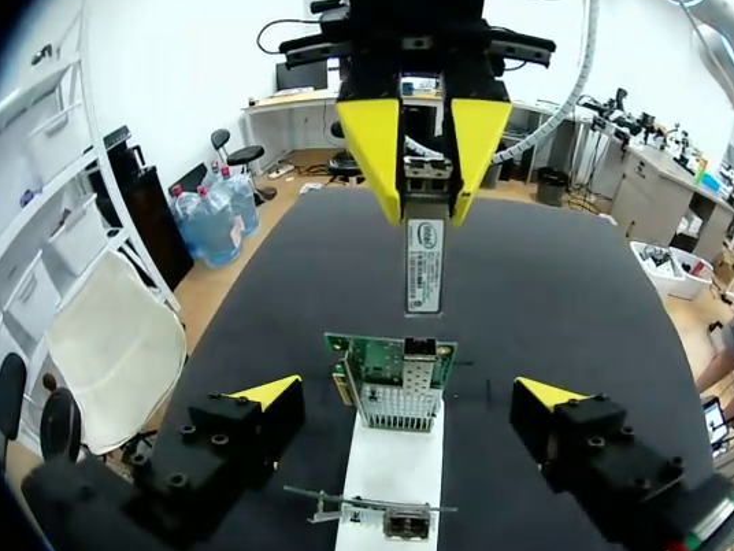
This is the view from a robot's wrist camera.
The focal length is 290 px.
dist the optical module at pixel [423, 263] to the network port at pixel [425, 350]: 4.1 centimetres
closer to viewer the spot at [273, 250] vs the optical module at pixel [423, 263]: the optical module at pixel [423, 263]
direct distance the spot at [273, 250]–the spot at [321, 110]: 285.1 centimetres
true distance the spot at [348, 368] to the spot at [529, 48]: 20.5 centimetres
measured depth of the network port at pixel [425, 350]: 12.9 centimetres
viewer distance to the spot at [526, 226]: 45.2 centimetres
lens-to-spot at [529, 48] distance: 10.4 centimetres
